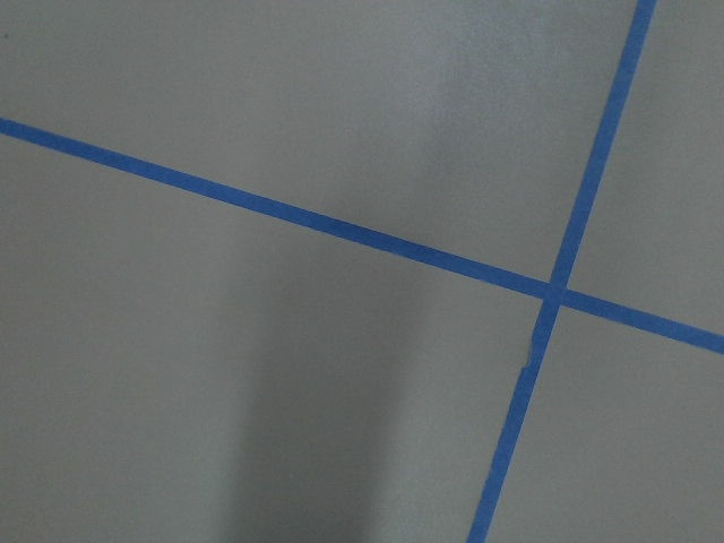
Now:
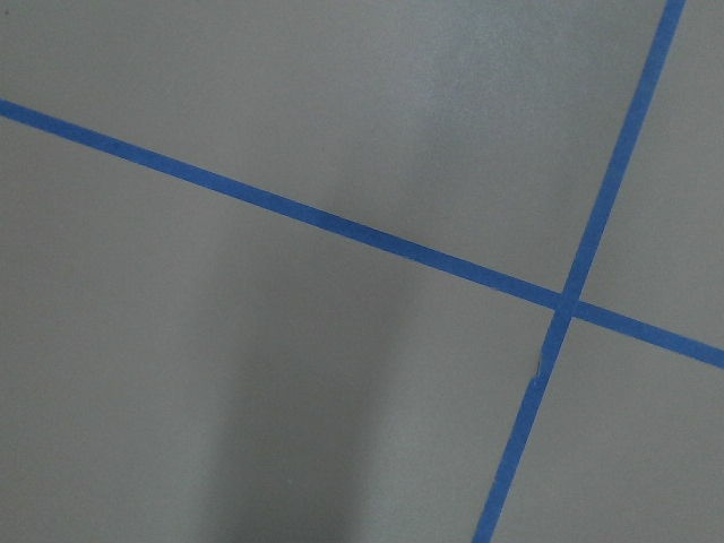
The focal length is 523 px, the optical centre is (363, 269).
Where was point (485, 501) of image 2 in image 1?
[482, 490]
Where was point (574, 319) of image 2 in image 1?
[562, 307]
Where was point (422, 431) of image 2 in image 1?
[417, 423]
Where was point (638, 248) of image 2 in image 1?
[623, 235]
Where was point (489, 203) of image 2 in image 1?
[474, 197]
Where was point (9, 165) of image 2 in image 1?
[11, 181]
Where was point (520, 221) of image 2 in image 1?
[505, 213]
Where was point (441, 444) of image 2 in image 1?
[437, 435]
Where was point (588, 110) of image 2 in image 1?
[568, 102]
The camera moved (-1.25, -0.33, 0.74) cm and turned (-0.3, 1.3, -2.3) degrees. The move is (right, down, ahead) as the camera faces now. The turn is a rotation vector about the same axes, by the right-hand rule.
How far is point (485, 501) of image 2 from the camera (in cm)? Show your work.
Match in image 1: (482, 490)
Lens distortion: small
With the camera's turn undone = (482, 490) rotated by (0.3, -1.3, 2.3) degrees = (461, 490)
Shift in x = 461 − 485 = -24 px
Pixels from centre = 461 − 363 = 98 px
Depth = (focal length × move right − pixels from centre × move ahead) / shift = (523 × (-1.25) − 98 × 0.74) / (-24) = (-653.75 − 72.52) / (-24) = -726.27 / (-24) = 30.3 cm
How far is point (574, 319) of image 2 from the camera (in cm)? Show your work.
Match in image 1: (562, 307)
Lens distortion: small
With the camera's turn undone = (562, 307) rotated by (0.3, -1.3, 2.3) degrees = (547, 312)
Shift in x = 547 − 574 = -27 px
Pixels from centre = 547 − 363 = 184 px
Depth = (focal length × move right − pixels from centre × move ahead) / shift = (523 × (-1.25) − 184 × 0.74) / (-27) = (-653.75 − 136.16) / (-27) = -789.91 / (-27) = 29.3 cm
